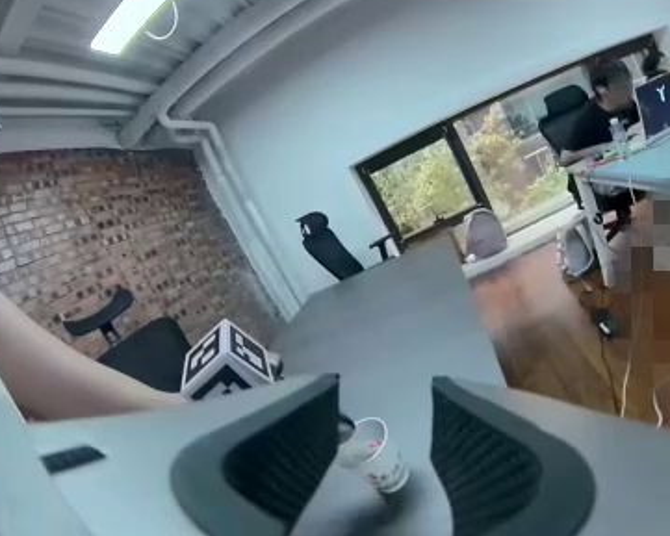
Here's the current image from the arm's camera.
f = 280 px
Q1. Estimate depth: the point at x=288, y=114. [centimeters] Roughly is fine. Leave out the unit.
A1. 230

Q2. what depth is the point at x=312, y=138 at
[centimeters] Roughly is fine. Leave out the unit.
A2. 233

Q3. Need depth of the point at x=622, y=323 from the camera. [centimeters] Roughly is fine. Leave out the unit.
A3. 92

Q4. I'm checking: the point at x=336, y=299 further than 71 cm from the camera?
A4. Yes.

